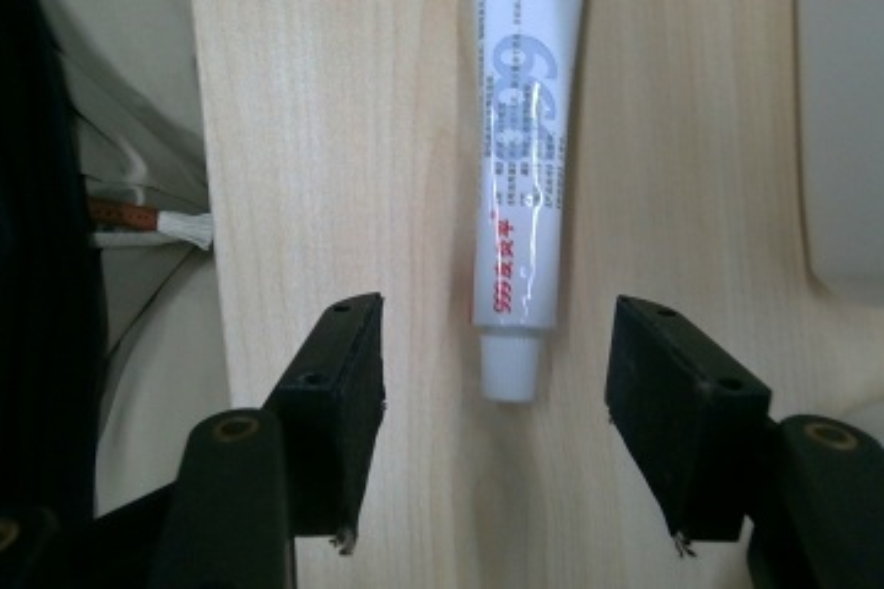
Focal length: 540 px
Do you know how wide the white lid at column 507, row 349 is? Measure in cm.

1.3 centimetres

